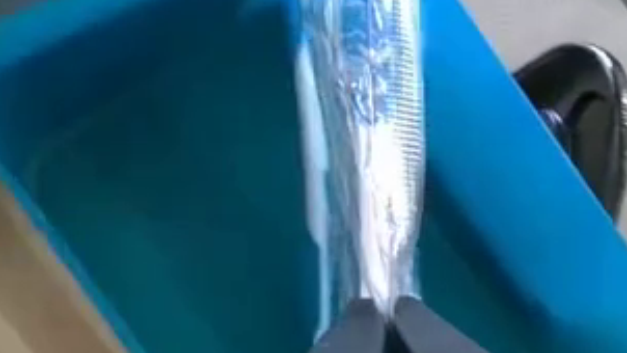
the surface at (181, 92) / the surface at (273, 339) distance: 83 millimetres.
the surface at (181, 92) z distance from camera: 218 millimetres.
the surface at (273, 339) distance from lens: 207 millimetres.
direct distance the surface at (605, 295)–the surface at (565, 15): 1431 millimetres.
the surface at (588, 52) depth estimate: 236 millimetres.
